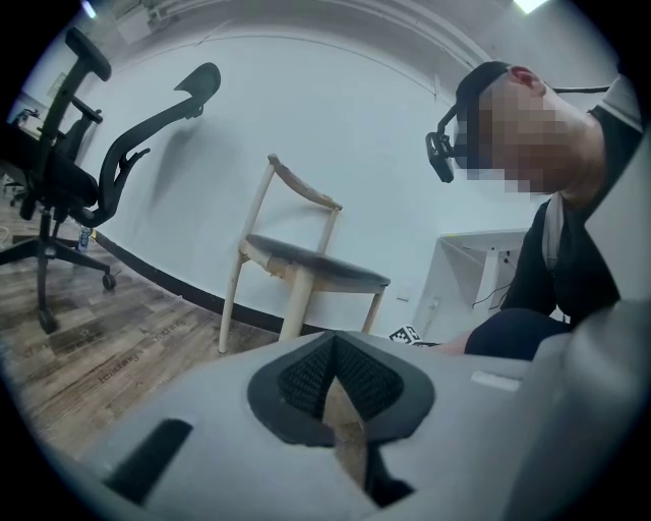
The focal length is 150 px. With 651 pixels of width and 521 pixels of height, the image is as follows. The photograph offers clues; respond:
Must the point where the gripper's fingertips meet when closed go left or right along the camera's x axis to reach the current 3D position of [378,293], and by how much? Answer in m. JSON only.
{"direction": "right", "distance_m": 0.155}

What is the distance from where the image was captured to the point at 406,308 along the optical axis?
2.666 ft

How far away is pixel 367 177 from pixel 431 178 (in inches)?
18.47

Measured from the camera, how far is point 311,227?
2.322 feet

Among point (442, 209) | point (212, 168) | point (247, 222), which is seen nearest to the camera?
point (247, 222)

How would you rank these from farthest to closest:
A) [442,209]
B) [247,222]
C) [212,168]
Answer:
[442,209] → [212,168] → [247,222]

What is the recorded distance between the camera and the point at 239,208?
65.0 centimetres

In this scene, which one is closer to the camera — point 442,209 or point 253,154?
point 253,154

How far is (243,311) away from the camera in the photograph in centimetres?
66.4

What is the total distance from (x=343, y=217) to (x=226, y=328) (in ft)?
2.19

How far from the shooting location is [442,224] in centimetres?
83.6

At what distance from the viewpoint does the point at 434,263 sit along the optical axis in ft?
2.74

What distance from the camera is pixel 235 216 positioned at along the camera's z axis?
2.129ft

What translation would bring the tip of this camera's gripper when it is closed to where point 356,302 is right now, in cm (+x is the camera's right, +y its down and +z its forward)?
(13.6, 17.7, 64.9)

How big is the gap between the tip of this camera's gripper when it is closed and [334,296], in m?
0.64

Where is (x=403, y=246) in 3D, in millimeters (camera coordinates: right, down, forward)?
(410, -60, 790)

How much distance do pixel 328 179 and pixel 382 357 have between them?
0.78 metres

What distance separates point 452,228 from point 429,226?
21.8 centimetres

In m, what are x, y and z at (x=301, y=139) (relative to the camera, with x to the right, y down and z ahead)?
(-0.139, -0.615, 0.679)

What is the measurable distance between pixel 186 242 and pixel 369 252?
0.94 m

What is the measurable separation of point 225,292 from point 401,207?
1014 millimetres

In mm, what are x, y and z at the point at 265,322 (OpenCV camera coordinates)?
(-301, 312, 682)

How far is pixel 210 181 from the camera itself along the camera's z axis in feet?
2.02

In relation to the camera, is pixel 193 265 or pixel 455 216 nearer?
pixel 193 265

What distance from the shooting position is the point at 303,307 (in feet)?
0.78

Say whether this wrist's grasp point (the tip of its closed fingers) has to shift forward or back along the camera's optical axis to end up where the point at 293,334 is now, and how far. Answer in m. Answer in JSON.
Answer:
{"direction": "forward", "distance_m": 0.129}
